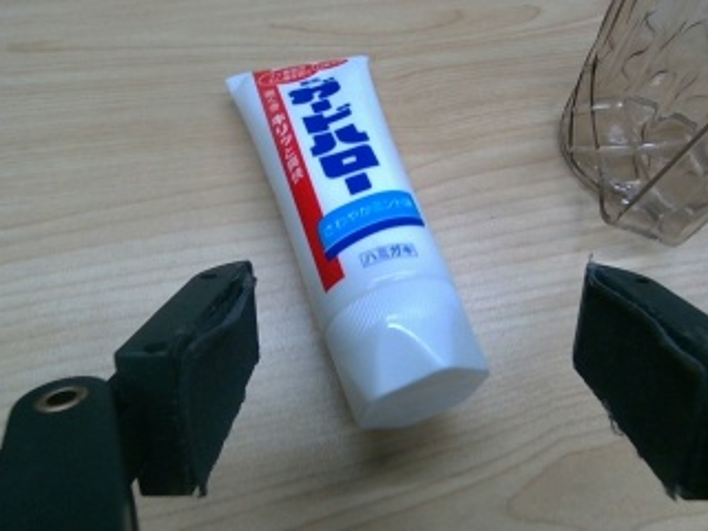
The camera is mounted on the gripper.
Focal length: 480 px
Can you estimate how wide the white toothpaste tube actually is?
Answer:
38 millimeters.
